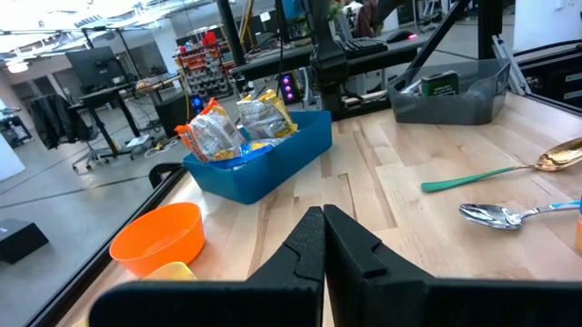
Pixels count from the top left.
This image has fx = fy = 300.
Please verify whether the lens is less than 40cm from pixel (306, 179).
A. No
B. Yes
A. No

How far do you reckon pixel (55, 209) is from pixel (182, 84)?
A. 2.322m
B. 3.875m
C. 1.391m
A. 2.322m

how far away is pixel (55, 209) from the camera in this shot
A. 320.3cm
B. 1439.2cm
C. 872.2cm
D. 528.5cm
A. 320.3cm

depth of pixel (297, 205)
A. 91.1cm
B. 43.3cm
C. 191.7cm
B. 43.3cm

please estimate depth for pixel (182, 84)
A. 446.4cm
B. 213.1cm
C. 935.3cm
A. 446.4cm

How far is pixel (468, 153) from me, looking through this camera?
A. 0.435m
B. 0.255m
A. 0.435m

